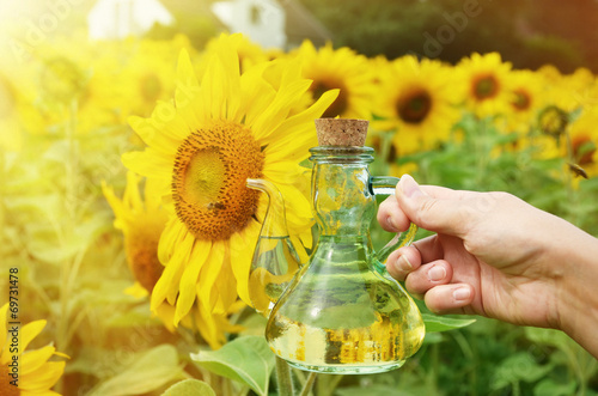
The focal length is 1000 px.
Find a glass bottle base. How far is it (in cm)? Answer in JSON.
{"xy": [348, 367], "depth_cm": 63.3}
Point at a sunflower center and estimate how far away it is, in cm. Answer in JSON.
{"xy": [217, 180], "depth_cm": 75.6}
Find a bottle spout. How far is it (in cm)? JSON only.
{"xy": [272, 253], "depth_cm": 69.9}
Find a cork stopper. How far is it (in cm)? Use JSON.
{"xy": [341, 132], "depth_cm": 66.1}
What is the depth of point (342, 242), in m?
0.671
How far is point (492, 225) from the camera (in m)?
0.706
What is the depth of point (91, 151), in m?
0.998
